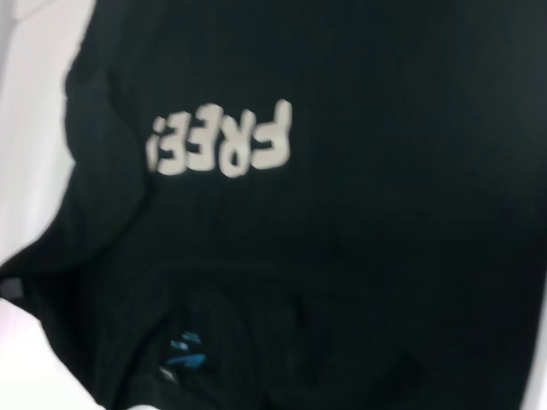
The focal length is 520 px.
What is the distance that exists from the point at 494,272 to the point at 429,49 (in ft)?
0.41

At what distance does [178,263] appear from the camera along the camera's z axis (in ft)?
1.35

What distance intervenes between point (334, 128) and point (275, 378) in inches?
6.37

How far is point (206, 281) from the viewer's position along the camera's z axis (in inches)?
15.20

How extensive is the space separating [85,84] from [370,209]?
1.243 ft

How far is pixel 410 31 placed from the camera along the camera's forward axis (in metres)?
0.30

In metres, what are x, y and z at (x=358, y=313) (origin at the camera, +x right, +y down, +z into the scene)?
(0.045, 0.060, 0.293)

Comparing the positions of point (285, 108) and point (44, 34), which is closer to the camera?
point (285, 108)

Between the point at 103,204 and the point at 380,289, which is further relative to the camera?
the point at 103,204

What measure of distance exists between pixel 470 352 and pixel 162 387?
0.24 m

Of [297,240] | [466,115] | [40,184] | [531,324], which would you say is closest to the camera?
[531,324]

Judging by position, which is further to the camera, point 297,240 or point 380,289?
point 297,240

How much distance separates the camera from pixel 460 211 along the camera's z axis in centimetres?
26.2

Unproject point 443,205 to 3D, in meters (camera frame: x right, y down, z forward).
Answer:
(0.085, -0.001, 0.269)

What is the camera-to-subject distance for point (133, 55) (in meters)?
0.51

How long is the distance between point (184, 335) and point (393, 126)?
0.724ft

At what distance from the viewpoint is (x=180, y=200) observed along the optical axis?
425 millimetres

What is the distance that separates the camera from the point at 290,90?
359 millimetres

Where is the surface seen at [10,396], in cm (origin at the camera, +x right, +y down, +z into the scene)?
(-30.1, 21.3, 58.5)

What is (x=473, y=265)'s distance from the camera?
0.831 ft

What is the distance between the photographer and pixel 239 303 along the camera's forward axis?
1.177ft

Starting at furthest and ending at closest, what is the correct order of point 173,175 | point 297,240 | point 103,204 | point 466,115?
point 103,204, point 173,175, point 297,240, point 466,115

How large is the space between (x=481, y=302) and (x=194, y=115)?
27.6cm
